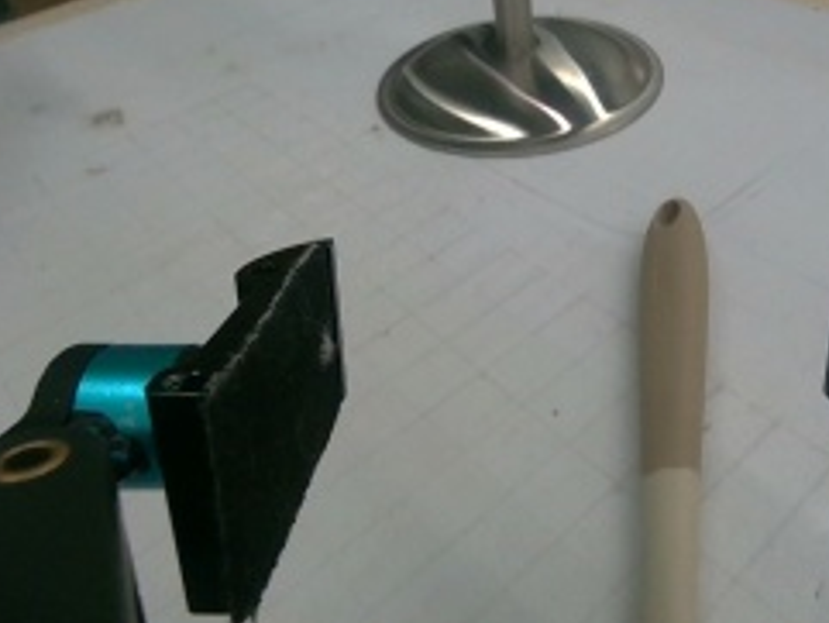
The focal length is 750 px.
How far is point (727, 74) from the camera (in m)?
0.376
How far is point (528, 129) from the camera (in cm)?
34.4
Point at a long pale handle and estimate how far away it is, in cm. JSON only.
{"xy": [672, 256], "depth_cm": 25.5}
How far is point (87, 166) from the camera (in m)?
0.366
